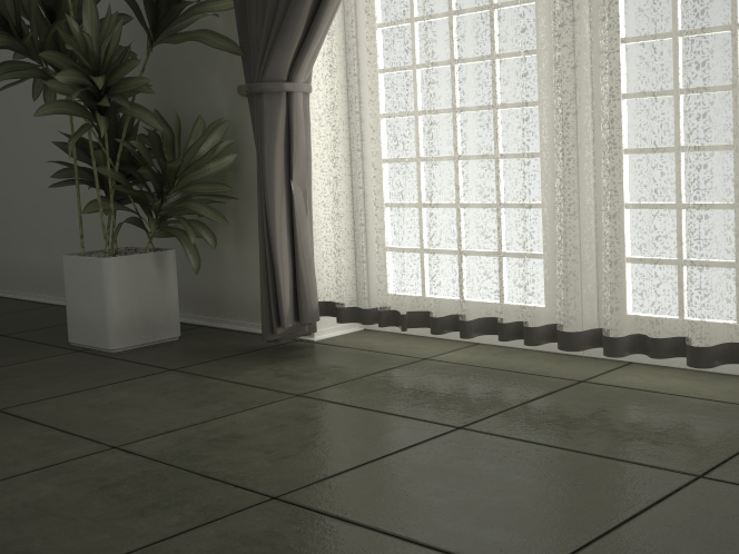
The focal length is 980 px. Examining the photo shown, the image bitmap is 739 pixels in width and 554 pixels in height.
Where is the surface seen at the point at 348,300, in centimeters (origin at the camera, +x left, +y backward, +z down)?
(7, -347, 8)

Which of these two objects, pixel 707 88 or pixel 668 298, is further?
pixel 668 298

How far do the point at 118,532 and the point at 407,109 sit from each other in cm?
178

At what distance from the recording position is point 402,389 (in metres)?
2.88

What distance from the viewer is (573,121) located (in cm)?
275

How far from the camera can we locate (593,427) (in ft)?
7.96

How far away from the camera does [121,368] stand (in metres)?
3.33

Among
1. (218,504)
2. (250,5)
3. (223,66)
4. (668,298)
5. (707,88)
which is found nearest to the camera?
(218,504)

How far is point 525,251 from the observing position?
291 cm

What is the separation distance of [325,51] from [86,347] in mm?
1446

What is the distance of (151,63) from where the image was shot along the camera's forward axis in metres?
4.21

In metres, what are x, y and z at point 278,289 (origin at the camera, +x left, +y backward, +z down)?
(0.30, -3.29, 0.04)

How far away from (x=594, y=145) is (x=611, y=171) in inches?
5.9

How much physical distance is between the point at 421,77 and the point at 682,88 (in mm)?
893

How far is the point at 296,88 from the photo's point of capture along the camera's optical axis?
329cm

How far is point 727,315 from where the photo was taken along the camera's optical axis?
259 centimetres

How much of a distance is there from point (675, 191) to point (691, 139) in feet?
0.60

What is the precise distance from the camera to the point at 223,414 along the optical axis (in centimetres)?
269

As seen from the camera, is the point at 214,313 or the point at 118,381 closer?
the point at 118,381

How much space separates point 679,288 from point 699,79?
0.57 meters

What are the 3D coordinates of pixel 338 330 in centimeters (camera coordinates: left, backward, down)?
(12, -381, 21)

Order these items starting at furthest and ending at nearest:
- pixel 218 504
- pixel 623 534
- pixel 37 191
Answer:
pixel 37 191, pixel 218 504, pixel 623 534

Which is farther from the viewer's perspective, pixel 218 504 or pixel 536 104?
pixel 536 104
